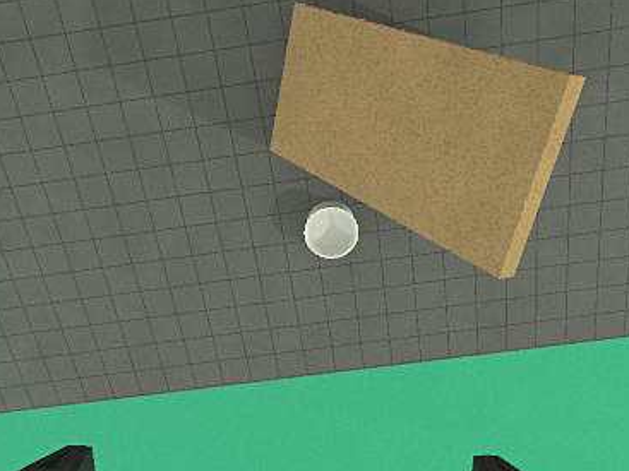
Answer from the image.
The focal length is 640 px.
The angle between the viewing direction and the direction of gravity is 20 deg.
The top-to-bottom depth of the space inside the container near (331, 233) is 0.02 metres.
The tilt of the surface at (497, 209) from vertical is 37 deg.
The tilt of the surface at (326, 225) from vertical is 90 deg.
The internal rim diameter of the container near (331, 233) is 0.04 metres.
